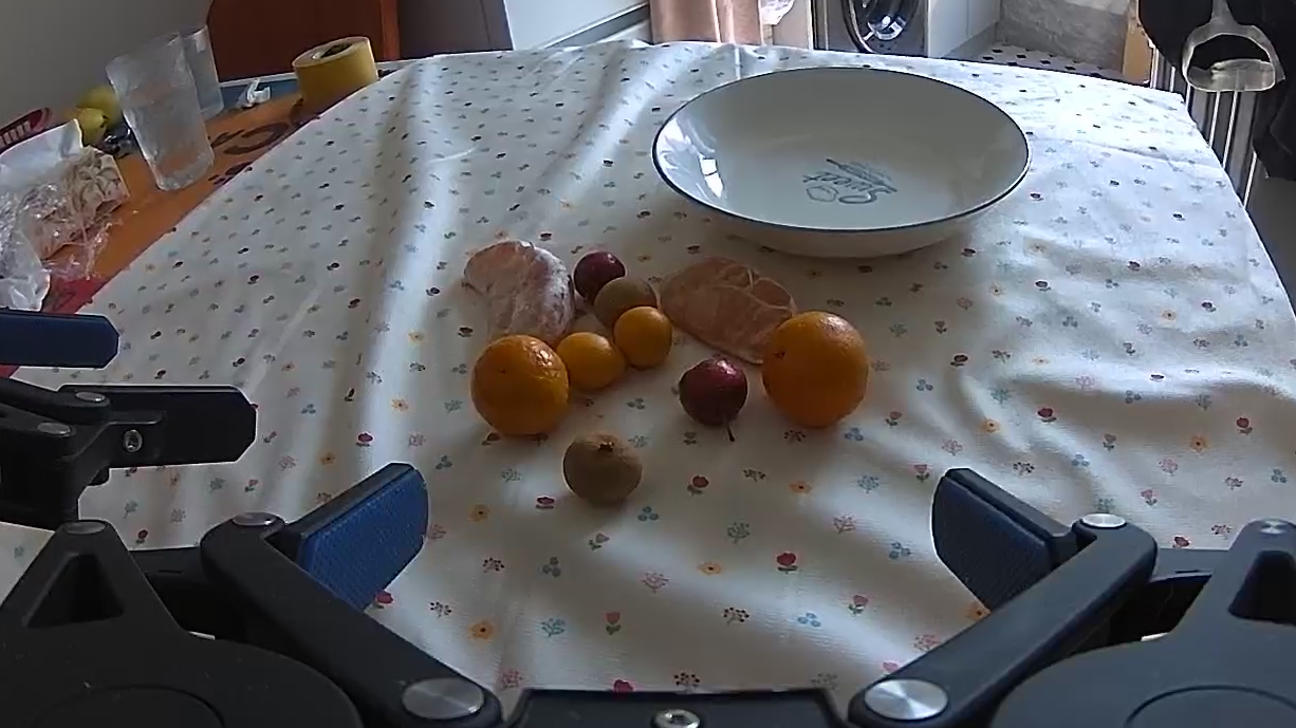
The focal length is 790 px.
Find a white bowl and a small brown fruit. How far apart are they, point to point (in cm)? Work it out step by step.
White bowl: at (814, 159), depth ≈ 47.3 cm
Small brown fruit: at (603, 469), depth ≈ 27.2 cm
Difference across the image ≈ 17.9 cm
Depth difference = 47.3 − 27.2 = 20.1 cm
Distance = √(difference across the image² + depth difference²) = √(17.9² + 20.1²) = 26.9 cm
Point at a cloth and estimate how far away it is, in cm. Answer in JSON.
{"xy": [1103, 344], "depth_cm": 31.6}
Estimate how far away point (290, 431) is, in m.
0.327
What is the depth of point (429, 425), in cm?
32.6
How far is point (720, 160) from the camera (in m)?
0.467
